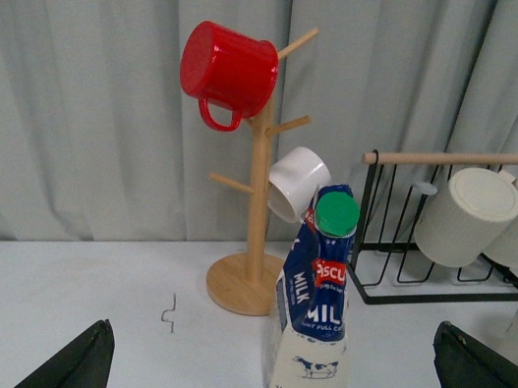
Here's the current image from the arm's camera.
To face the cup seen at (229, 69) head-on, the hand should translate 1.0 centimetres left and 3.1 centimetres up.
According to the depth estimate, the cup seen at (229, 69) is 33.2 centimetres from the camera.
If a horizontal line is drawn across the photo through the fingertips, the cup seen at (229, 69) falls above it.
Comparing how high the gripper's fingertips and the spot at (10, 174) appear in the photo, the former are lower.
